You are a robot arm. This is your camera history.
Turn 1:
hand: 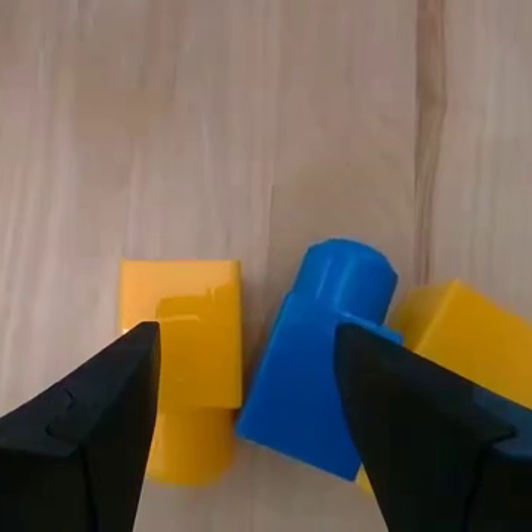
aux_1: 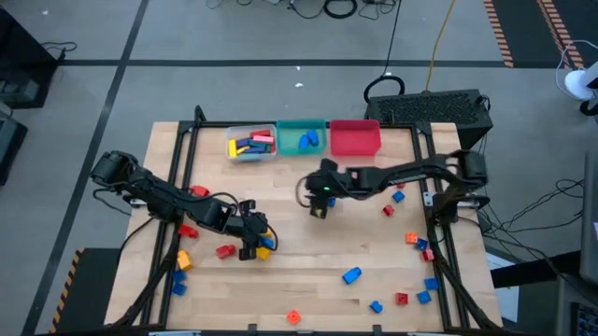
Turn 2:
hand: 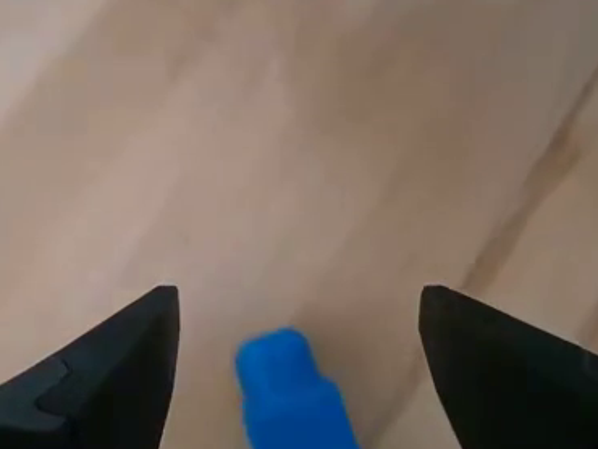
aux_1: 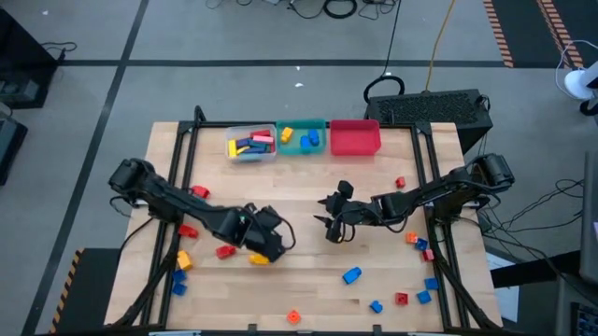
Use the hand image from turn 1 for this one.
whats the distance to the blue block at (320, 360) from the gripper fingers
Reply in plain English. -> Straight-line range from the fingertips to the blue block at (320, 360): 2.2 cm.
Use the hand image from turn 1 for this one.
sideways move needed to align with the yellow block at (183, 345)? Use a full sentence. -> The TCP must translate sideways to align with the yellow block at (183, 345), by 1.5 cm left.
